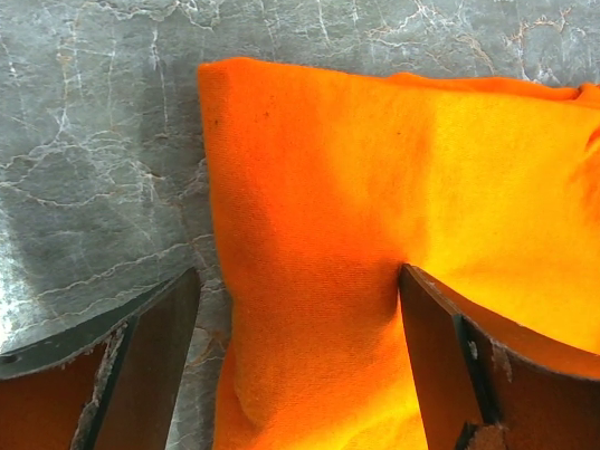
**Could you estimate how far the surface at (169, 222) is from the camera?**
14.7 centimeters

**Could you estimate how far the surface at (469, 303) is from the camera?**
10.7 centimeters

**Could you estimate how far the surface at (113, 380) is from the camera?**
8.6 centimeters

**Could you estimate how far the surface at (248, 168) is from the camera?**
12.6 centimeters

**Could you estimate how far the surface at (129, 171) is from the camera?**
13.9 centimeters

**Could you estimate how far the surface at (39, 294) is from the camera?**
13.3 centimeters

